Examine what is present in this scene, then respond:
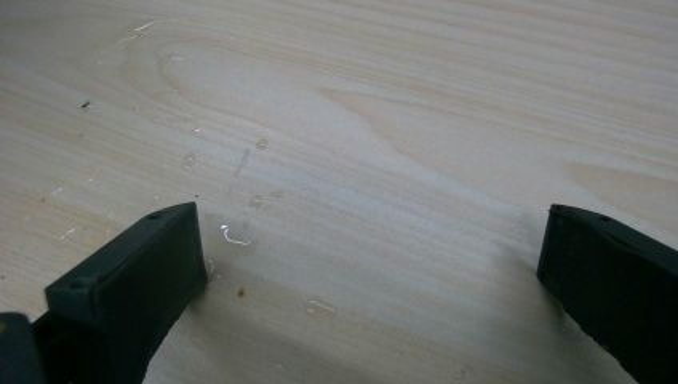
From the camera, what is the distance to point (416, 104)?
12.5cm

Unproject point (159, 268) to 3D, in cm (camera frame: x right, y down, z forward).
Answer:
(-3.5, 1.5, 6.7)

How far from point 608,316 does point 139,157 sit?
0.437 ft

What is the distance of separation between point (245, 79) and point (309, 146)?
0.040 metres

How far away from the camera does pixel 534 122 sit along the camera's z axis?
12.2cm

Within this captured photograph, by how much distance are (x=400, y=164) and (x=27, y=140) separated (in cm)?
12.7

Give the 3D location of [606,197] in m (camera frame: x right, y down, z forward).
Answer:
(0.084, 0.002, 0.108)

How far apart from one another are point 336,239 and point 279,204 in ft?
0.069

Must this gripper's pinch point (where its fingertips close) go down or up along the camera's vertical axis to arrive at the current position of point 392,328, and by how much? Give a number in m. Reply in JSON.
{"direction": "down", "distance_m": 0.029}

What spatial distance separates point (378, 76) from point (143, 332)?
110mm

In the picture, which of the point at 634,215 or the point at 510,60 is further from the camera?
the point at 510,60

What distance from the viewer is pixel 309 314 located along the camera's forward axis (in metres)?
0.092

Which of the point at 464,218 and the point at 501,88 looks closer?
the point at 464,218

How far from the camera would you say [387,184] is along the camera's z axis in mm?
110

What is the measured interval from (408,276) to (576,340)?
45mm

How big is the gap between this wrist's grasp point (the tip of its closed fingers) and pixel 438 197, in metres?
0.023

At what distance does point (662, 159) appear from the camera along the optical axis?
0.375 ft

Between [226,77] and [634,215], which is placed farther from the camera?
[226,77]

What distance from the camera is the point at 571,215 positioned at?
0.248 feet

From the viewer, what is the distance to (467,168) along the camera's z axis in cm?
11.3

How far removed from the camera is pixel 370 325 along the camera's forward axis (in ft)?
0.299

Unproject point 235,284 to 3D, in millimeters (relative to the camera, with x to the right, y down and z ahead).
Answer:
(-28, 26, 96)

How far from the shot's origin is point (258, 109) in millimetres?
124

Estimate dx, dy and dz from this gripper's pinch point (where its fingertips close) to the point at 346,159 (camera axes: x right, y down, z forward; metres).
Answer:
(-0.006, -0.017, 0.002)

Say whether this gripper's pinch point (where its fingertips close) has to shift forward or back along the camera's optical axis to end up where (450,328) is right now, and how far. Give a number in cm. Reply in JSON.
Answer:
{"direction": "back", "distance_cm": 2.2}
